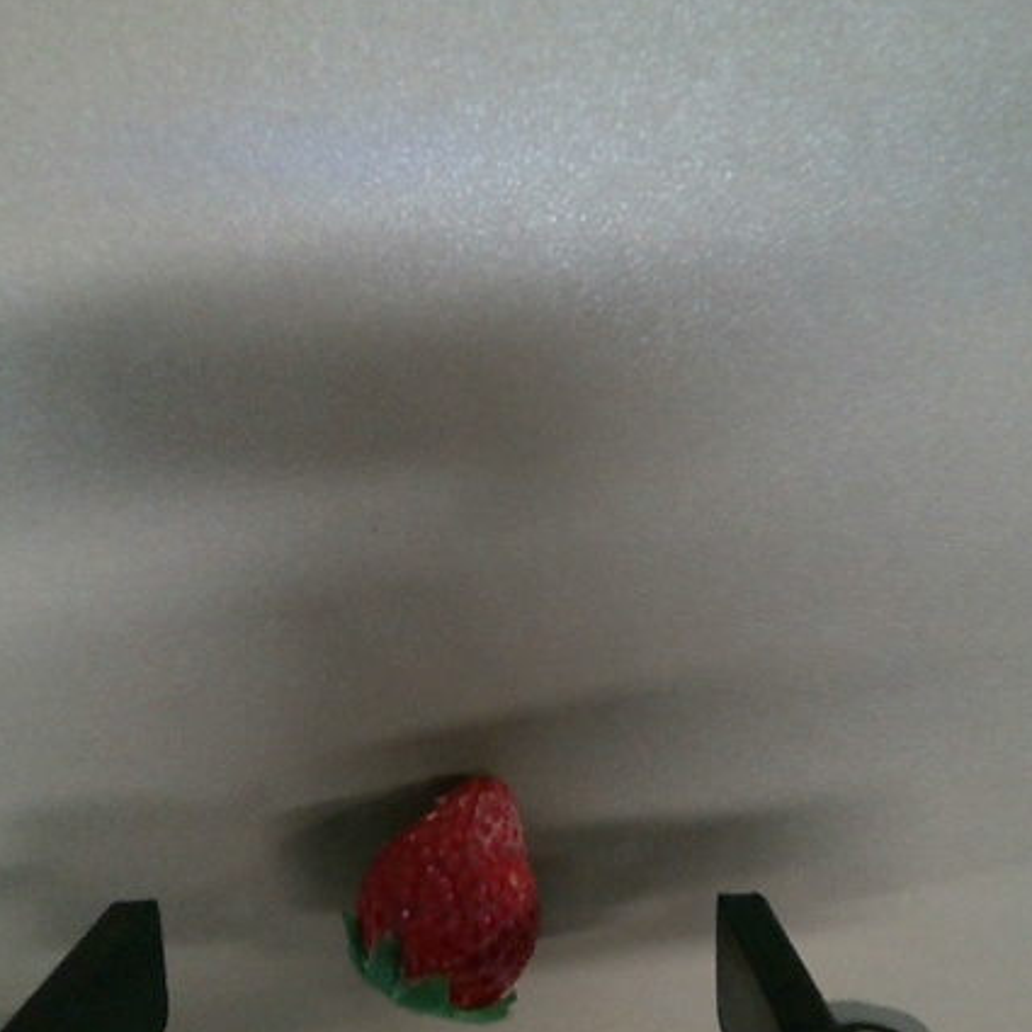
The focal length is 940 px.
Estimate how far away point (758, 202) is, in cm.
14.2
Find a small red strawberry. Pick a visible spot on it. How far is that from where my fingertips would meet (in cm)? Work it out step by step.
Where the fingertips would meet: at (442, 916), depth: about 16.4 cm
Small red strawberry: at (445, 923), depth: about 15.4 cm
Ahead = object depth - fingertip depth = 15.4 - 16.4 = -1.0 cm
Right of the fingertips: about 0.1 cm
Down from the fingertips: about -0.3 cm
Straight-line distance = sqrt(ahead^2 + right^2 + down^2) = sqrt((-1.0)^2 + 0.1^2 + (-0.3)^2) = 1.0 cm
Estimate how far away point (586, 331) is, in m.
0.15
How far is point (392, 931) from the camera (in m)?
0.15
